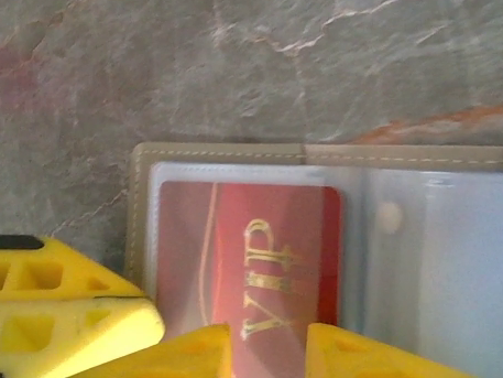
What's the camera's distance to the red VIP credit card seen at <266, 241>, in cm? 10.7
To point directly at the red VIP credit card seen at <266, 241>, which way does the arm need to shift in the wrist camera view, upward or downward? up
